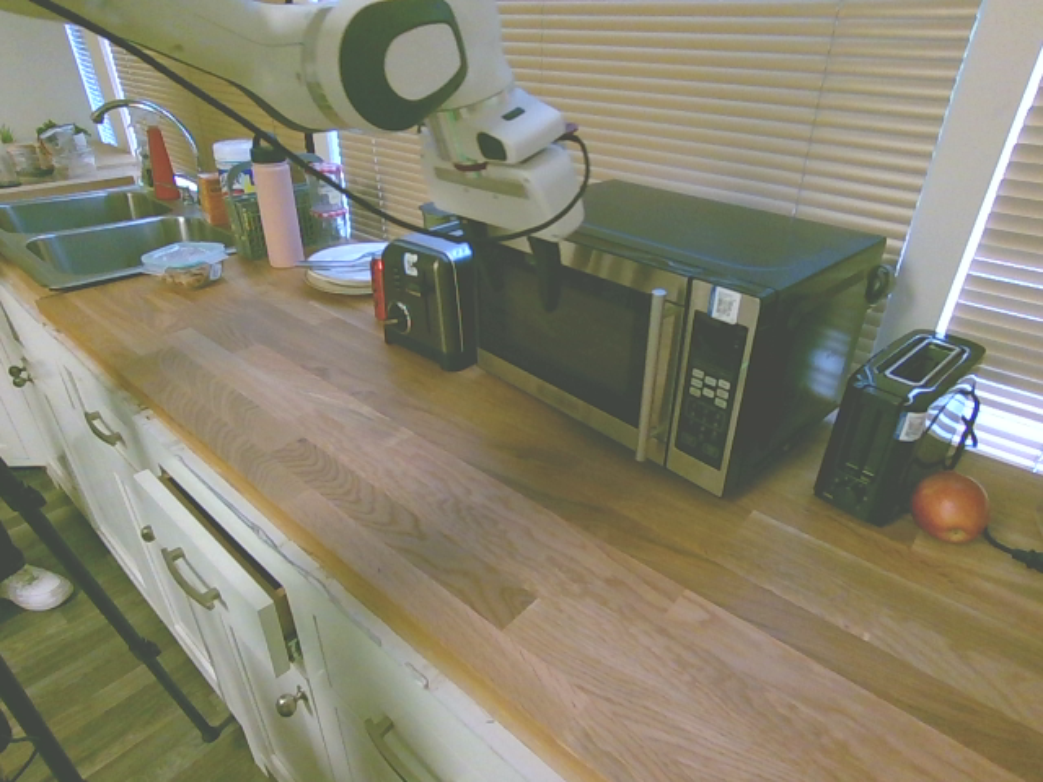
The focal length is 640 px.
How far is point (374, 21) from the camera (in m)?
0.439
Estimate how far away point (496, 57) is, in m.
0.531
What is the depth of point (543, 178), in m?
0.538
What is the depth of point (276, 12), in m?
0.504
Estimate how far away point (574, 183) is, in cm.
55.7
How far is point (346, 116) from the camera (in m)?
0.483
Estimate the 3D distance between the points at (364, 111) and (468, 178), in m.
0.173
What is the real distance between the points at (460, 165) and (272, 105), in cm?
16.4
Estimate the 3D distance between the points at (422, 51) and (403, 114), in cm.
4.5
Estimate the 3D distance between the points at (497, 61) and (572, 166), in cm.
10.5
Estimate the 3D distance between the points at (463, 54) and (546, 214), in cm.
14.2
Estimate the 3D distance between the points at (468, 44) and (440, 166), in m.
0.164
